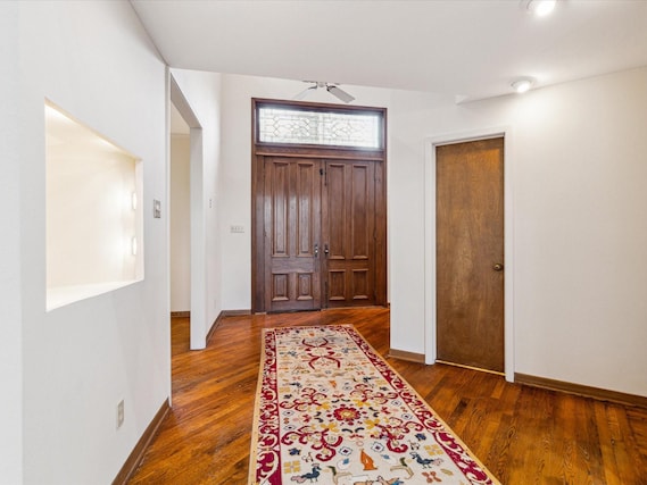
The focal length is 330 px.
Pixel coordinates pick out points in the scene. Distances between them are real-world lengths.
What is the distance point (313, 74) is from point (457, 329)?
2541 mm

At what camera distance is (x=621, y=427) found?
199cm

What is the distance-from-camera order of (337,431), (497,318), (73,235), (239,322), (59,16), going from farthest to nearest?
(239,322) → (497,318) → (337,431) → (73,235) → (59,16)

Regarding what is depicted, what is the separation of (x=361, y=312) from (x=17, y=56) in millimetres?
4762

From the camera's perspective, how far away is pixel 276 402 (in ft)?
7.69

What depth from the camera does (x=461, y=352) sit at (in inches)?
120

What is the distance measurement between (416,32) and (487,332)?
2.45m

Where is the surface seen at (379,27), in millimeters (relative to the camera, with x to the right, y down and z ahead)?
(314, -1200, 1835)

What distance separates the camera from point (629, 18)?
1709 millimetres

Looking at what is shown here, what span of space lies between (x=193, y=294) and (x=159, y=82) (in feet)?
6.80

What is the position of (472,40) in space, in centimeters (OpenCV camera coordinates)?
(90, -121, 195)

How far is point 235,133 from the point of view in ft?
16.6

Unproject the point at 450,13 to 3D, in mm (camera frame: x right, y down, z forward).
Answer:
(663, -1191, 1690)

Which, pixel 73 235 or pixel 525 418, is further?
pixel 525 418

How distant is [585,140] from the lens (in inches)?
95.5

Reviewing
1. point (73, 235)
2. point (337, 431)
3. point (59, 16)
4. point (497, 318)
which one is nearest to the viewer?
point (59, 16)

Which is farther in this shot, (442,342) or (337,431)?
(442,342)

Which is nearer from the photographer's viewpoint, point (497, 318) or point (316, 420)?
point (316, 420)

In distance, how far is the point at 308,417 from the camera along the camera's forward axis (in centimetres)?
211

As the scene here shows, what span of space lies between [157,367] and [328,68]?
2304 mm

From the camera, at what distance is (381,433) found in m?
1.91

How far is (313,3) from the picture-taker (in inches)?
64.6

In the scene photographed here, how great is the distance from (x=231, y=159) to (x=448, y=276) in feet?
11.8
